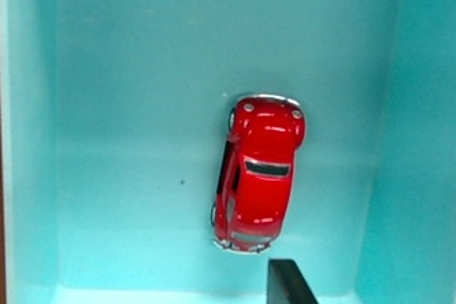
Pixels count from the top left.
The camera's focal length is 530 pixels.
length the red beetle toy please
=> About 4.2 inches.
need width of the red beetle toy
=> About 1.8 inches.
